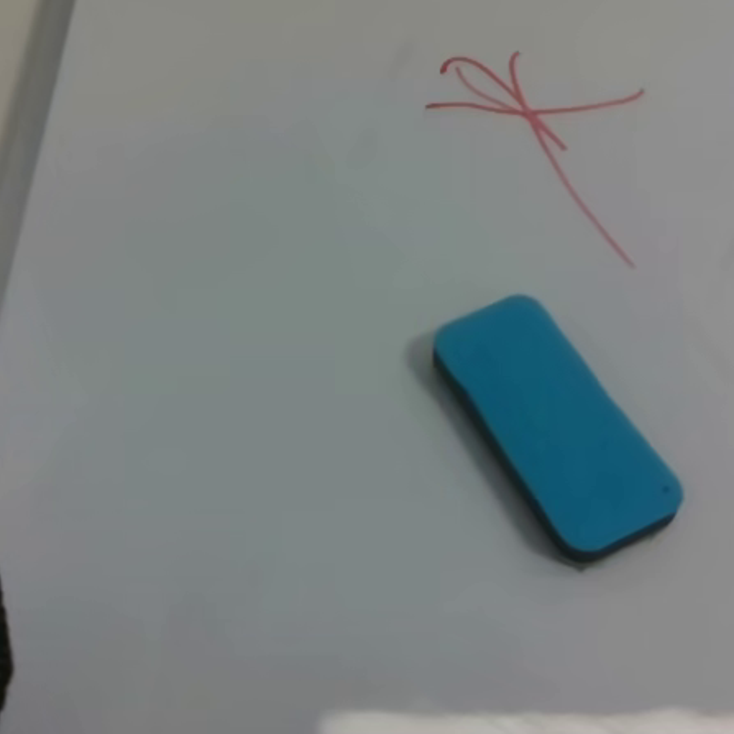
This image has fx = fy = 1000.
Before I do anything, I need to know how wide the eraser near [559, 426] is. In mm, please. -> ~48 millimeters
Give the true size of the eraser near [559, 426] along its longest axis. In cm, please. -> ~10.4 centimeters
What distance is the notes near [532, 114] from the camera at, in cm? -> ~45.1 centimeters
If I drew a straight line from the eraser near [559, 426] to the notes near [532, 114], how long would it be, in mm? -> ~158 millimeters
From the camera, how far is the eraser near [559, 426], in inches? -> ~14.6 inches
